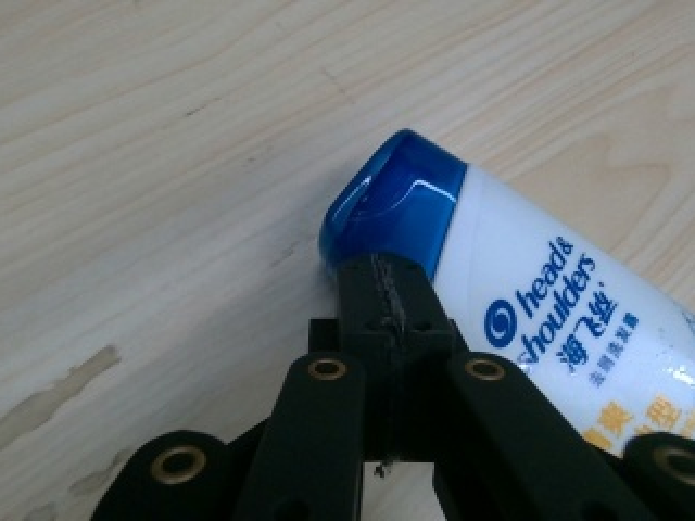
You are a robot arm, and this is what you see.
depth order the spot at pixel (507, 383) vs the spot at pixel (42, 137) - farther: the spot at pixel (42, 137)
depth order the spot at pixel (248, 161) vs the spot at pixel (465, 244) - farther: the spot at pixel (248, 161)
depth order the spot at pixel (196, 137) vs the spot at pixel (161, 344) - farther: the spot at pixel (196, 137)
